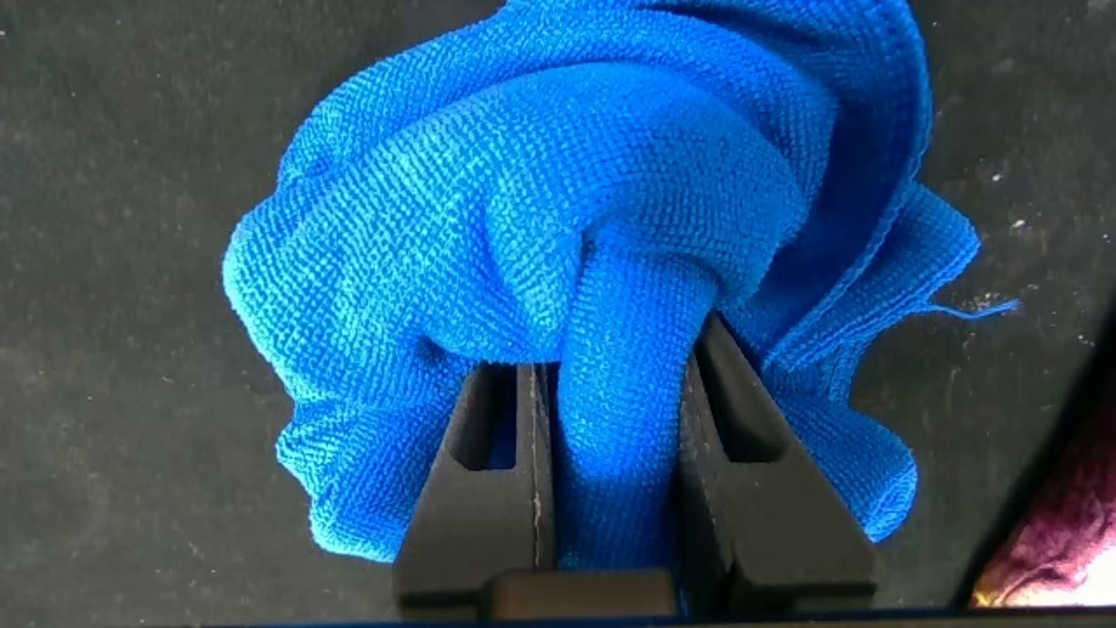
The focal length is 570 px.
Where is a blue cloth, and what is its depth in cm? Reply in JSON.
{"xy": [576, 227], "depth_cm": 7.7}
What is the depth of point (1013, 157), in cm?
10.7
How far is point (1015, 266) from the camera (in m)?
0.118
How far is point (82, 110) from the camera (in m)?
0.101
